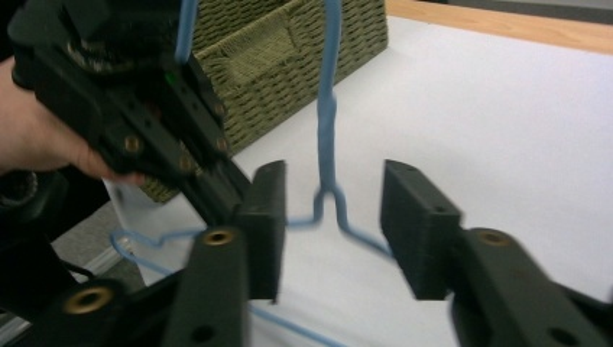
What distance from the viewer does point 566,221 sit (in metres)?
0.231

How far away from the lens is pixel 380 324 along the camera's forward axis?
0.219 m

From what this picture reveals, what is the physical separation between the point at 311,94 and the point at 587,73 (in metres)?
0.294

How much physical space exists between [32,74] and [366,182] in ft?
0.818

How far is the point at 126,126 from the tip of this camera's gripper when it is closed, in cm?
9.3

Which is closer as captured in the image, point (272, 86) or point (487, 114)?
point (487, 114)

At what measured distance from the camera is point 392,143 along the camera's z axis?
1.071 ft

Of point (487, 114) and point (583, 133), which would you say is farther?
point (487, 114)

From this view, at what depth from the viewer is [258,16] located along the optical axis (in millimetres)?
587

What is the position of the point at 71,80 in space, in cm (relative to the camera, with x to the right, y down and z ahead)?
(-9.5, -3.8, 12.7)

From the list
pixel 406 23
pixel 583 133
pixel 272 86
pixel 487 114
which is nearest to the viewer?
pixel 583 133

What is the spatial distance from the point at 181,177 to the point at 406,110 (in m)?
0.282

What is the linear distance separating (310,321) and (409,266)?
175 mm

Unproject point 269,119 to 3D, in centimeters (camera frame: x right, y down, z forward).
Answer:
(-4.4, -6.6, 38.4)

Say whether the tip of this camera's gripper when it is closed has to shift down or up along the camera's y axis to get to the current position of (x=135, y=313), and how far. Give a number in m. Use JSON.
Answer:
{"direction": "down", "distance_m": 0.020}

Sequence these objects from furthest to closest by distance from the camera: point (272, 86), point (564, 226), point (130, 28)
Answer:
point (272, 86)
point (564, 226)
point (130, 28)

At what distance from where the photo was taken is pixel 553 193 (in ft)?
0.811

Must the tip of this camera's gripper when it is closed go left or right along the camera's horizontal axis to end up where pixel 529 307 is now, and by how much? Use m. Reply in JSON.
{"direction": "right", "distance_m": 0.027}

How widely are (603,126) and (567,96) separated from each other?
1.90 inches

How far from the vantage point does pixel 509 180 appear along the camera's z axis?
264 mm

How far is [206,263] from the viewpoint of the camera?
6.1 cm

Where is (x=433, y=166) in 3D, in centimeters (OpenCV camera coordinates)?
(11.9, -0.6, 29.4)

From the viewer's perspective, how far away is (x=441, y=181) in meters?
0.281

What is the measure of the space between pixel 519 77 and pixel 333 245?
0.278 meters

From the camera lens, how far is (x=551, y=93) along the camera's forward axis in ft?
1.035

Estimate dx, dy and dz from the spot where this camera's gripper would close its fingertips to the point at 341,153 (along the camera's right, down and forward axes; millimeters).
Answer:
(29, -27, 224)

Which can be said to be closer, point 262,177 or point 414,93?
point 262,177
